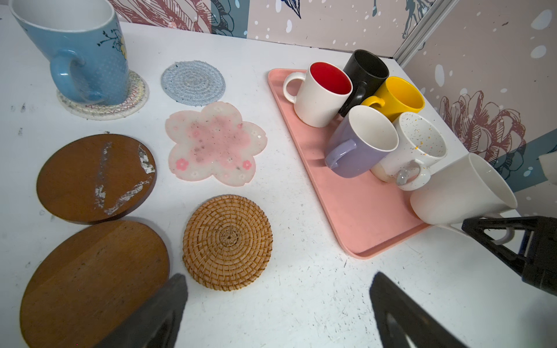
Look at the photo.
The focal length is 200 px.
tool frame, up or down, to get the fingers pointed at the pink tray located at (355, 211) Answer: Down.
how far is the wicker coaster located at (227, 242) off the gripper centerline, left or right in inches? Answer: Left 2.3 inches.
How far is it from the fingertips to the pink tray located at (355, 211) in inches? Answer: Approximately 10.2 inches.
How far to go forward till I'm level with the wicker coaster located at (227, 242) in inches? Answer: Approximately 4.5 inches.
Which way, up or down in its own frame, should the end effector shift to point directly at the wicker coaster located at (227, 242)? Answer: Down.
